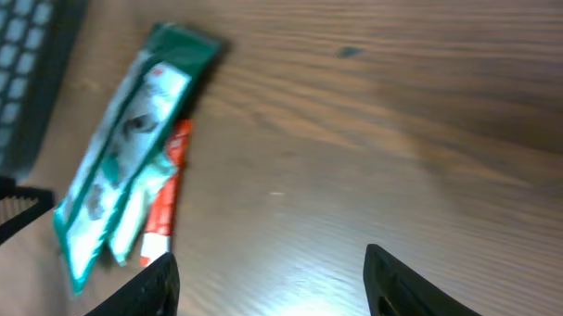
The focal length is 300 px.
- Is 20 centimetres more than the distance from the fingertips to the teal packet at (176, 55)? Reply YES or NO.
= NO
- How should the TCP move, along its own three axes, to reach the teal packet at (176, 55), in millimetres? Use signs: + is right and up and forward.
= -92, 46, 260
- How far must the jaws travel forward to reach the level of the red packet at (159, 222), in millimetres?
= 179
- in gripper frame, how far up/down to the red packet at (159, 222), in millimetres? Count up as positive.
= -107
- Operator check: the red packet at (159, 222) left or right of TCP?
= left
